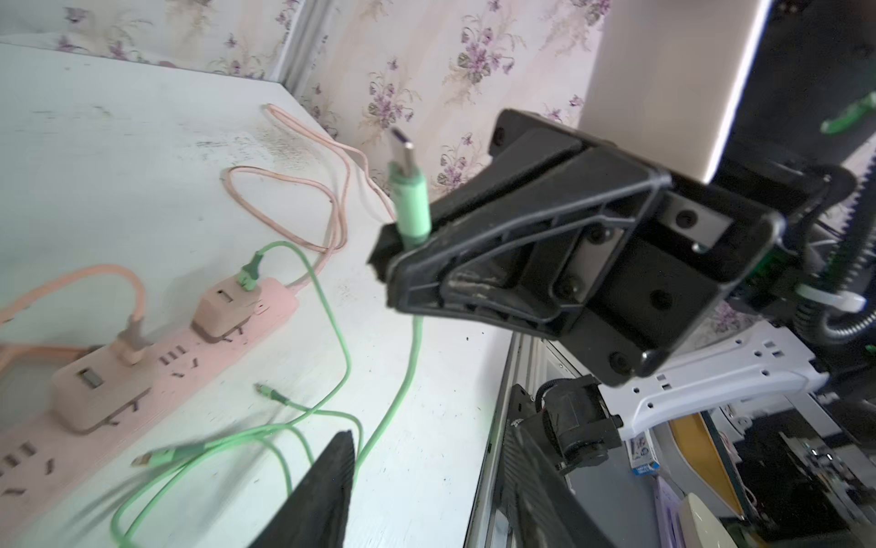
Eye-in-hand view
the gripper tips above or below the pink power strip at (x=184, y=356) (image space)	Below.
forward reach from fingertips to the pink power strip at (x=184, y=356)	0.124 m.
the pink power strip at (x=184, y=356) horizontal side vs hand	Left.
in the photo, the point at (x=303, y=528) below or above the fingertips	Below.
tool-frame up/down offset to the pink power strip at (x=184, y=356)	Down: 0.078 m.
